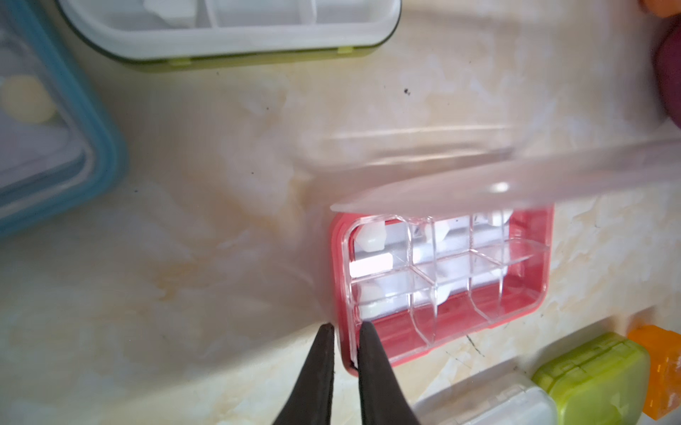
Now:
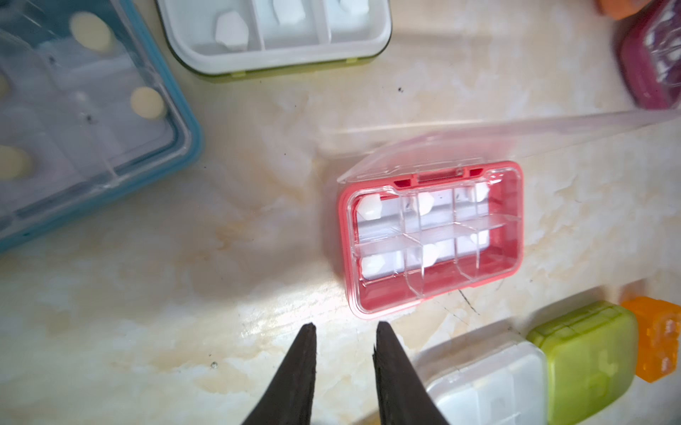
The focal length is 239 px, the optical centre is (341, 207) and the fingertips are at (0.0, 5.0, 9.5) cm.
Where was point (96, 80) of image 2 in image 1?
out of view
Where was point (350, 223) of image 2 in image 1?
[346, 260]
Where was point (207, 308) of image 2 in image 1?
[143, 376]
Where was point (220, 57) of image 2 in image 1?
[150, 35]
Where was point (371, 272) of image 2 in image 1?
[369, 314]
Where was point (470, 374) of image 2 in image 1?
out of view
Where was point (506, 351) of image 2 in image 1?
[513, 399]
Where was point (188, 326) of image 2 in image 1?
[116, 401]
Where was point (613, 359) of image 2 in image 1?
[625, 401]
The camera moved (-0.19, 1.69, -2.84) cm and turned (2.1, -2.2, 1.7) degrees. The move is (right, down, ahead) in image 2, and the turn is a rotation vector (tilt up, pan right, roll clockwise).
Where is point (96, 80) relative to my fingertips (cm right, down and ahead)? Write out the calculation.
In image 1: out of view, so can't triangulate
Estimated depth ≈ 9.4 cm
Right of the camera ≈ -9.7 cm
Down from the camera ≈ -4.7 cm
Offset = (right, down, depth) − fingertips = (-9.7, -4.7, 9.4) − (0.0, 5.0, 9.5) = (-9.7, -9.7, -0.1) cm
Between the fingers? no
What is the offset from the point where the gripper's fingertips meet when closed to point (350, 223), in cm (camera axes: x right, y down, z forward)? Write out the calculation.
In image 1: (346, 260)
Lens distortion: small
Corrected for the turn = (346, 260) rotated by (-2.1, 2.2, -1.7) degrees = (357, 269)
Shift in y = 269 − 223 = 46 px
Pixels from centre = 269 − 207 = 62 px
Depth = (focal length × move down − pixels from centre × move ahead) ÷ shift = (239 × 1.69 − 62 × (-2.84)) ÷ 46 = (403.91 − (-176.08)) ÷ 46 = 579.99 ÷ 46 = 12.6 cm
Right of the camera = (x − centre x) × depth ÷ focal length = (350 − 341) × 12.6 ÷ 239 = 0.5 cm
Down from the camera = (y − centre y) × depth ÷ focal length = (223 − 207) × 12.6 ÷ 239 = 0.8 cm
Offset = (right, down, depth) − fingertips = (0.5, 0.8, 12.6) − (0.0, 5.0, 9.5) = (0.5, -4.2, 3.1) cm
Between the fingers? no
